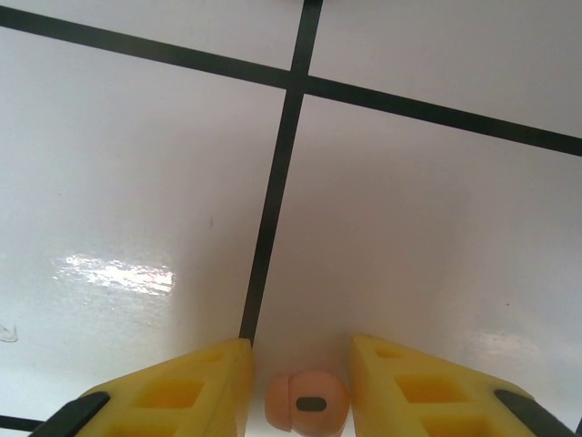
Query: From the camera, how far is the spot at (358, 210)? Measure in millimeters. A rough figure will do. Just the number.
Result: 86
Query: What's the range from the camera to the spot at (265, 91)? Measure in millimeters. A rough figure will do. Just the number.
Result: 79
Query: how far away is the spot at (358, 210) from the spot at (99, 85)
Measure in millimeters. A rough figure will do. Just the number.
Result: 65
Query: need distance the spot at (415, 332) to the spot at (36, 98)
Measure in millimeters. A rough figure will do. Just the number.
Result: 106
